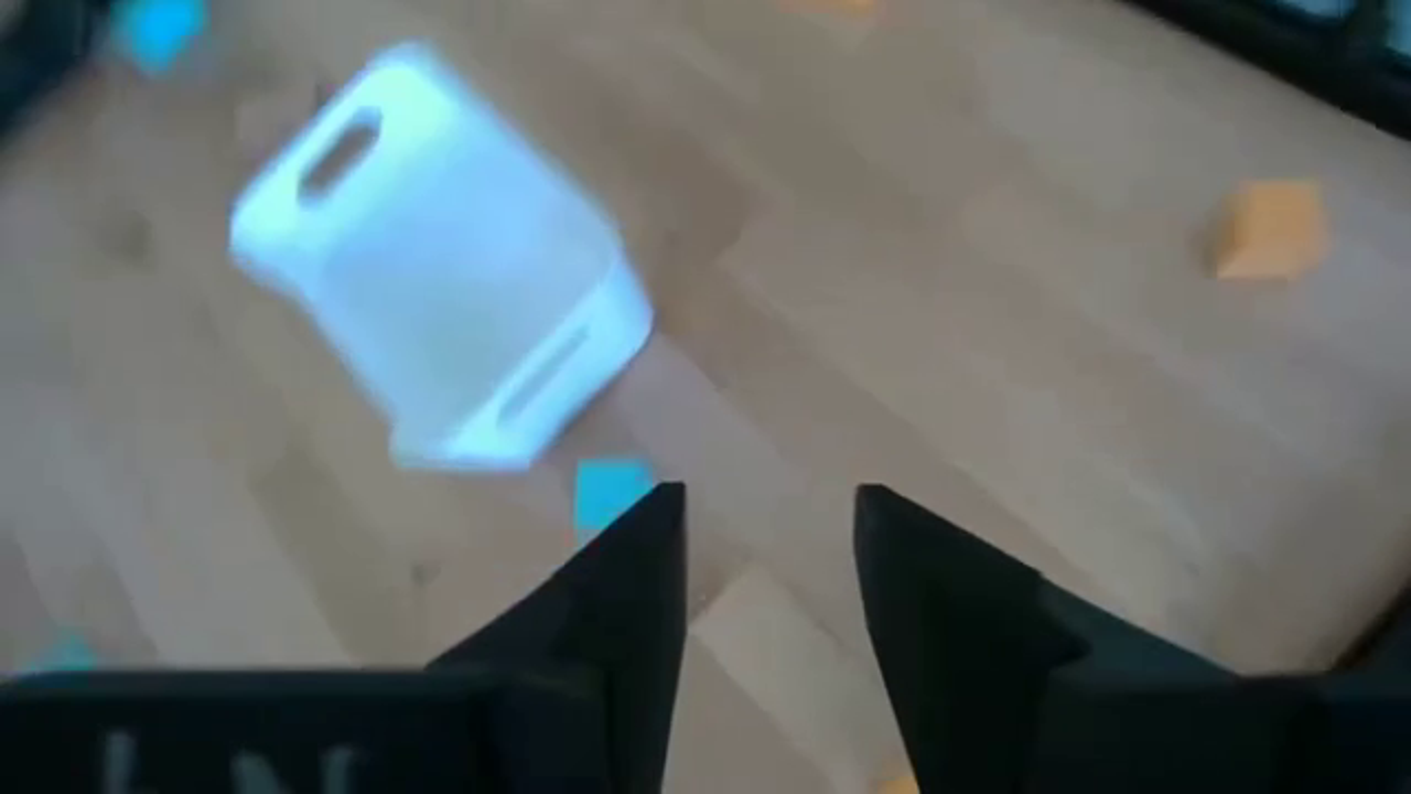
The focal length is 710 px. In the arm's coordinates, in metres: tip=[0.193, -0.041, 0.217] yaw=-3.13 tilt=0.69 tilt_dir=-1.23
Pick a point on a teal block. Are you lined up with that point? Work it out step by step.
Teal block: at (614, 484)
Where the gripper would land if it went straight down: (858, 576)
Error right in the picture ≈ -0.120 m
Error up in the picture ≈ 0.047 m
Picture right, in the arm's axes = (cos(yaw), sin(yaw)) = (cos(-3.13), sin(-3.13)) = (-1.000, -0.012)
Picture up, in the arm's axes = (-sin(yaw), cos(yaw)) = (0.012, -1.000)
Move = error right · picture right + error up · picture up = -0.120 · (-1.000, -0.012) + 0.047 · (0.012, -1.000) = (0.121, -0.046) m
New position = tip + move = (0.193, -0.041) + (0.121, -0.046) = (0.314, -0.087) m
Distance to move = √(0.121² + (-0.046)²) = 0.129 m
Lined up (within 0.02 m)? 0.129 ≥ 0.02, so no
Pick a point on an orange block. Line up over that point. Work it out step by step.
Orange block: at (1275, 221)
Where the gripper would land if it went straight down: (858, 576)
Error right in the picture ≈ 0.197 m
Error up in the picture ≈ 0.153 m
Picture right, in the arm's axes = (cos(yaw), sin(yaw)) = (cos(-3.13), sin(-3.13)) = (-1.000, -0.012)
Picture up, in the arm's axes = (-sin(yaw), cos(yaw)) = (0.012, -1.000)
Move = error right · picture right + error up · picture up = 0.197 · (-1.000, -0.012) + 0.153 · (0.012, -1.000) = (-0.195, -0.155) m
New position = tip + move = (0.193, -0.041) + (-0.195, -0.155) = (-0.002, -0.196) m
Distance to move = √((-0.195)² + (-0.155)²) = 0.249 m
Lined up to begin with (within 0.02 m)? 0.249 ≥ 0.02, so no
